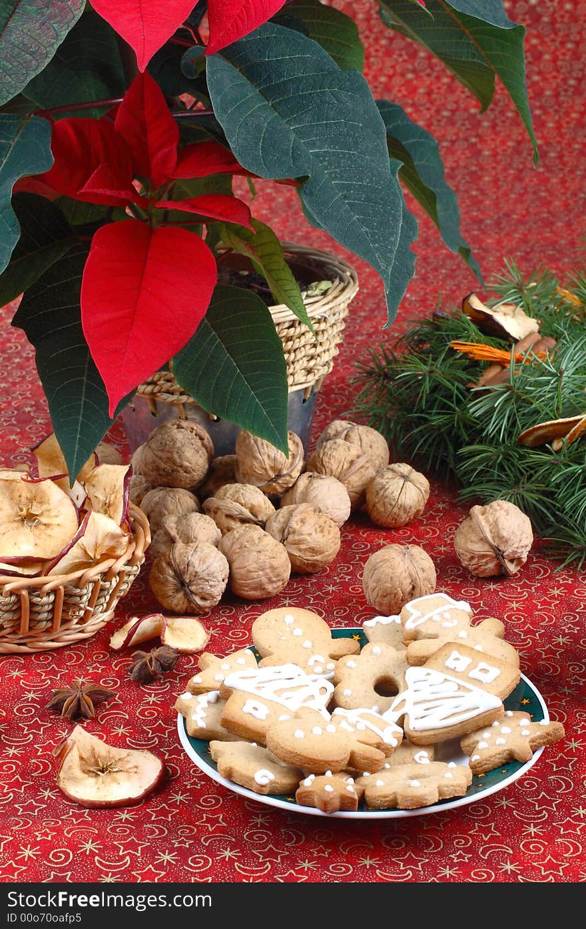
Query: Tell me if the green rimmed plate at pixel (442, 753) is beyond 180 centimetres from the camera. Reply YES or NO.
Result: NO.
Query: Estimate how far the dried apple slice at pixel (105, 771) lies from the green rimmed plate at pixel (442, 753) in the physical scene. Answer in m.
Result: 0.164 metres.
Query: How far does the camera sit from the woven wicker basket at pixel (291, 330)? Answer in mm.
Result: 1019 millimetres.
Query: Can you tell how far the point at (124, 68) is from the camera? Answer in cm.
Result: 99.8 centimetres.
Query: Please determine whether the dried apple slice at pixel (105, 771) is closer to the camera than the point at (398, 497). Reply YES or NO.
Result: YES.
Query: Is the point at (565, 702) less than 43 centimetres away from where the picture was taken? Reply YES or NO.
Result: NO.
